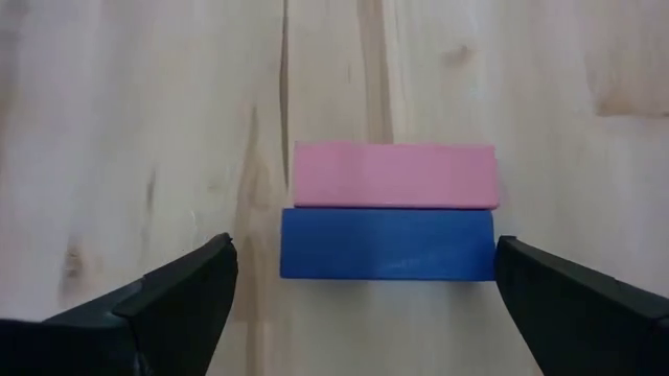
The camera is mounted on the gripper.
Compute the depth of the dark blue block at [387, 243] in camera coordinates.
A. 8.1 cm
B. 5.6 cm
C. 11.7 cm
C. 11.7 cm
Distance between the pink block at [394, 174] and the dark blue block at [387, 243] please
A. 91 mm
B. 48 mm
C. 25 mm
C. 25 mm
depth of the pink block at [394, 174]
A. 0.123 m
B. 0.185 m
A. 0.123 m
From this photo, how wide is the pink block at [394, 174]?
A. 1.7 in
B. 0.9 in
B. 0.9 in
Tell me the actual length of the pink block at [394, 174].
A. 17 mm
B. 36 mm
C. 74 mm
C. 74 mm
